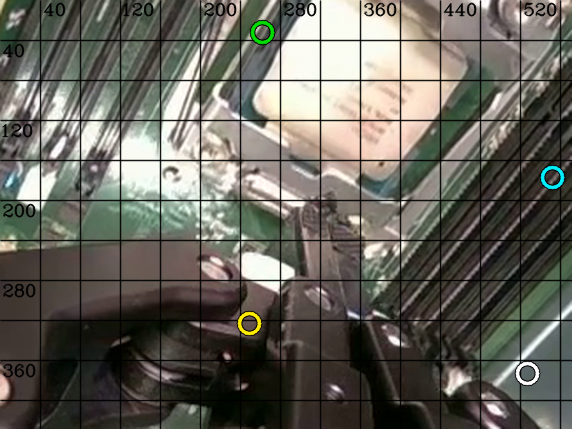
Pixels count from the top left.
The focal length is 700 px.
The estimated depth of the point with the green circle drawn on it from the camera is 17.5 cm.
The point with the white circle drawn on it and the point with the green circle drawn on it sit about 12.8 cm from each other.
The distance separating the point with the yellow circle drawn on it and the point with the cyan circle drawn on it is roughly 11.4 cm.
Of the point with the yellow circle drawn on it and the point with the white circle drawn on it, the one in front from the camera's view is the point with the yellow circle drawn on it.
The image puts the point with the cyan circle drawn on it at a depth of 19.6 cm.
